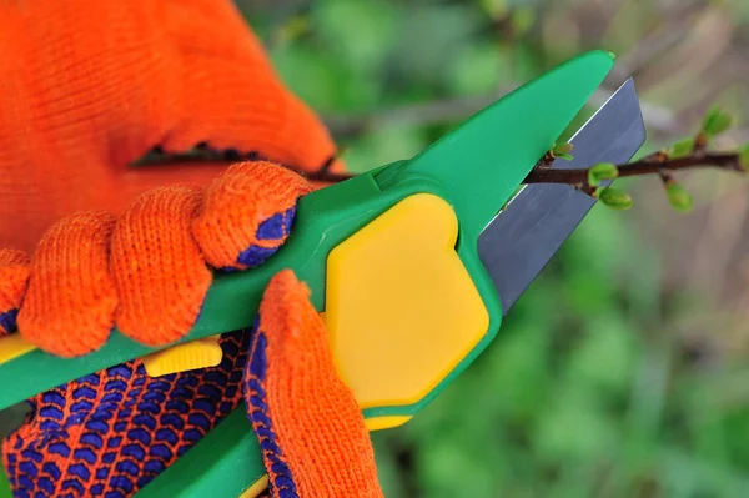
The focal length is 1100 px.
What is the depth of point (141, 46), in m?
0.29
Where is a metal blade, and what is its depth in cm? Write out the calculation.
Pixel: (558, 204)
Edge pixels: (493, 281), (636, 91)
Apparent size = √((636 - 493)² + (281 - 91)²) = 238 px
Real size ≈ 5.8 cm
Distance = focal length · real size / apparent size = 1100 · 5.8 / 238 = 26.8 cm
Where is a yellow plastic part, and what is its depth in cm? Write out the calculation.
Pixel: (402, 303)
Edge pixels: (387, 403), (420, 194)
Apparent size = √((420 - 387)² + (403 - 194)²) = 212 px
Real size ≈ 4.7 cm
Distance = focal length · real size / apparent size = 1100 · 4.7 / 212 = 24.4 cm
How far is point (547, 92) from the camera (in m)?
0.25
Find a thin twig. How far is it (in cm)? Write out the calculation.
Pixel: (638, 167)
Edge pixels: (523, 182), (738, 157)
Apparent size = √((738 - 523)² + (182 - 157)²) = 216 px
Real size ≈ 4.5 cm
Distance = focal length · real size / apparent size = 1100 · 4.5 / 216 = 22.9 cm
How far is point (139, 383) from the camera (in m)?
0.26
